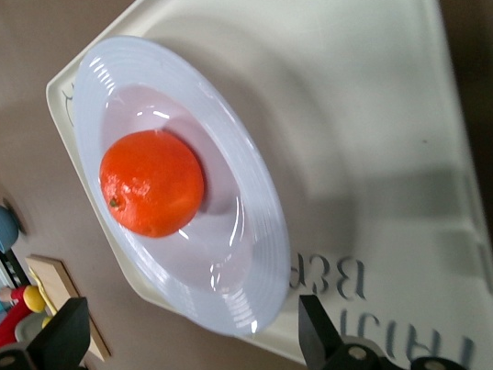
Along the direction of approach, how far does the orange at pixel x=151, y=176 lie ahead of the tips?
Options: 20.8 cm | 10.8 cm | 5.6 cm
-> 5.6 cm
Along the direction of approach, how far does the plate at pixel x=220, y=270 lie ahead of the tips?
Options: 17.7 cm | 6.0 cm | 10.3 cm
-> 10.3 cm
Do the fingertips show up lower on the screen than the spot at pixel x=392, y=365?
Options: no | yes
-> no
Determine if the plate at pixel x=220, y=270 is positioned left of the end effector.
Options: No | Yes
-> No
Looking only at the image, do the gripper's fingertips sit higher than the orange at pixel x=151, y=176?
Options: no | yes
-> no
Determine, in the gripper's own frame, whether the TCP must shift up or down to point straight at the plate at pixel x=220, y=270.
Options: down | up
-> down
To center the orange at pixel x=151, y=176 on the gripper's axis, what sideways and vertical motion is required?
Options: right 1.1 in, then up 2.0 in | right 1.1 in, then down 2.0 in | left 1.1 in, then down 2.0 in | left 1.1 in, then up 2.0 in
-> left 1.1 in, then up 2.0 in
